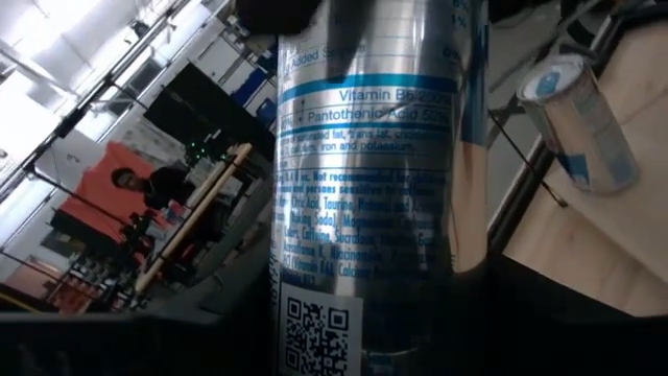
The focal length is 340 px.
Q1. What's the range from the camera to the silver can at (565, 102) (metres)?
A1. Approximately 0.273m.

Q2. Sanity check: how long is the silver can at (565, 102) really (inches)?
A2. Approximately 5.6in.

